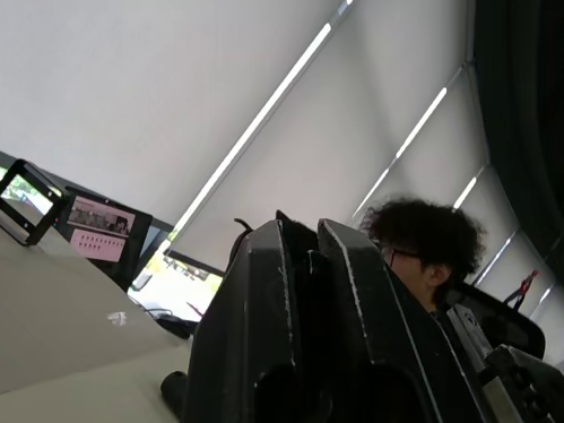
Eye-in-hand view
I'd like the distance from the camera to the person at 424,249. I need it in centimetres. 91.1 cm from the camera.
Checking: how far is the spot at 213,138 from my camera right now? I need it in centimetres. The spot at 213,138 sits about 137.1 cm away.
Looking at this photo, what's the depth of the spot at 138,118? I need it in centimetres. Maybe 112.7 cm.
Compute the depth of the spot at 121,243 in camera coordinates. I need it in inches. Estimated at 42.6 in.
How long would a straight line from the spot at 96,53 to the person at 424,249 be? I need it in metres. It comes to 0.809 m.
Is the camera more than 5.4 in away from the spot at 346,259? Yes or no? No
